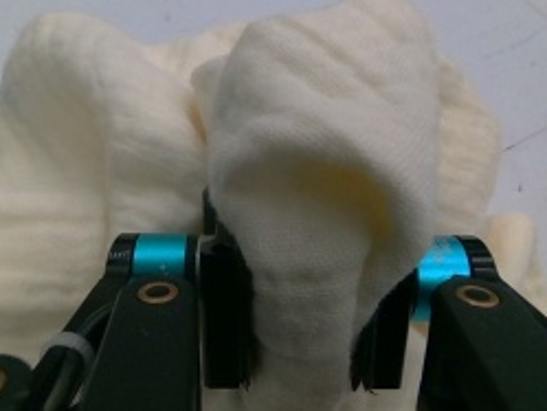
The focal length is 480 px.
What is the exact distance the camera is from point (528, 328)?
0.066 meters

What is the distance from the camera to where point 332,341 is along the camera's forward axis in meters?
0.076

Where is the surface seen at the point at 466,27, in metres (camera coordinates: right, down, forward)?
(0.083, -0.077, 0.209)

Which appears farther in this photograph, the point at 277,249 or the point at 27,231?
the point at 27,231

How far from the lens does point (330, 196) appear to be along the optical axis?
71 mm

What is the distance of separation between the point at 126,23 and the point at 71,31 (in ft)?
0.235

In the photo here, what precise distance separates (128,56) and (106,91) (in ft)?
0.052

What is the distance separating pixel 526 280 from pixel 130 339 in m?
0.116

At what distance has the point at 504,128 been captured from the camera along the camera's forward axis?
0.592ft

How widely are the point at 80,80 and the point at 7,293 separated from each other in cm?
4.9

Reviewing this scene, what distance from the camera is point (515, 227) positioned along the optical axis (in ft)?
0.479

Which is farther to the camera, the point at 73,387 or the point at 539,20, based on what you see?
the point at 539,20

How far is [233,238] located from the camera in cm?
7.7

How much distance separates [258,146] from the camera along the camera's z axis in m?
0.070

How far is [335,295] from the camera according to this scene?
74mm

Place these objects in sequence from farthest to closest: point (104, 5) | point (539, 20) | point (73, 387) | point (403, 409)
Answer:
point (539, 20), point (104, 5), point (403, 409), point (73, 387)

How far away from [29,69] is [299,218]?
0.080m

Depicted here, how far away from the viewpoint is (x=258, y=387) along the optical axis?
0.081m

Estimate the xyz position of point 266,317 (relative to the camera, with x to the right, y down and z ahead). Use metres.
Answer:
(-0.001, 0.018, 0.076)

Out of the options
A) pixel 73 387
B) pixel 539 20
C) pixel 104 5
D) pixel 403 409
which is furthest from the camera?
pixel 539 20

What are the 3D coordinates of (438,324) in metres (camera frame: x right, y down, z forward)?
(0.025, 0.018, 0.074)

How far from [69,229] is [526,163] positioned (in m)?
0.153

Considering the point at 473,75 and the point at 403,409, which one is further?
the point at 473,75
